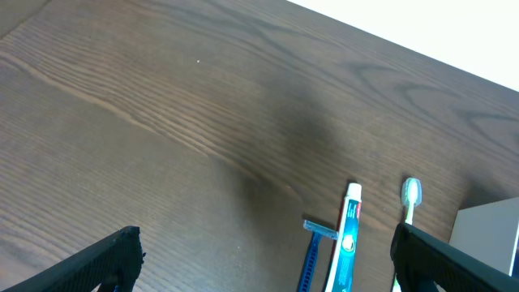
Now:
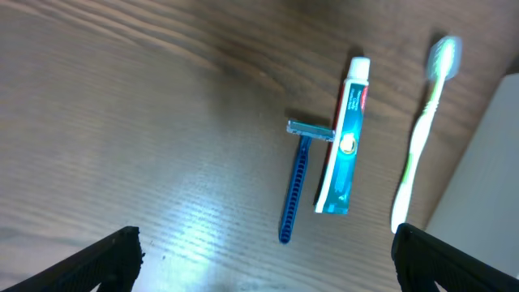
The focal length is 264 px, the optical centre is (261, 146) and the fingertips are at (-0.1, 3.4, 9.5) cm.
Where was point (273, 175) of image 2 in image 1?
[290, 264]
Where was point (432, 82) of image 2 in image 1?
[406, 207]
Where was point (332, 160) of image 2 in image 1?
[337, 255]
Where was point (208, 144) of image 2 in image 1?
[243, 231]
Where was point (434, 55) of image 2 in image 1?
[404, 188]
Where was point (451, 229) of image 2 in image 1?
out of view
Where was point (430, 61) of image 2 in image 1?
[403, 192]
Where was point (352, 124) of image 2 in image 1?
[351, 228]
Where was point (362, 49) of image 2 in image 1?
[356, 179]
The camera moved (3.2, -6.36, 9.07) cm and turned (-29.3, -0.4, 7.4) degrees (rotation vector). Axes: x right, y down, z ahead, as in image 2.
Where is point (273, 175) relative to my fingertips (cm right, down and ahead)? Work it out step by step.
In image 1: (290, 264)
Lens distortion: small
Without the rotation = (290, 264) rotated by (29.3, 0.4, -7.4) degrees = (295, 118)
Shift in y = 118 − 175 = -57 px
Pixels from centre = 118 − 146 = -28 px
Depth = (focal length × move down − pixels from centre × move ahead) ÷ shift = (264 × (-6.36) − (-28) × 9.07) ÷ (-57) = (-1679.04 − (-253.96)) ÷ (-57) = -1425.08 ÷ (-57) = 25.0 cm
Right of the camera = (x − centre x) × depth ÷ focal length = (273 − 261) × 25.0 ÷ 264 = 1.1 cm
Down from the camera = (y − centre y) × depth ÷ focal length = (175 − 146) × 25.0 ÷ 264 = 2.7 cm
Offset = (right, down, depth) − fingertips = (1.1, 2.7, 25.0) − (-0.1, 3.4, 9.5) = (1.2, -0.7, 15.5) cm
Between the fingers? no
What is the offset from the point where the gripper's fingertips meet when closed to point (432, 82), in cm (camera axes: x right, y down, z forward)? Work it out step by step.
In image 1: (406, 207)
Lens distortion: small
Without the rotation = (406, 207) rotated by (29.3, 0.4, -7.4) degrees = (411, 49)
Shift in y = 49 − 82 = -33 px
Pixels from centre = 49 − 146 = -97 px
Depth = (focal length × move down − pixels from centre × move ahead) ÷ shift = (264 × (-6.36) − (-97) × 9.07) ÷ (-33) = (-1679.04 − (-879.79)) ÷ (-33) = -799.25 ÷ (-33) = 24.2 cm
Right of the camera ≈ 15.9 cm
Down from the camera ≈ -6.0 cm
Offset = (right, down, depth) − fingertips = (15.9, -6.0, 24.2) − (-0.1, 3.4, 9.5) = (16.0, -9.4, 14.7) cm
Between the fingers? no
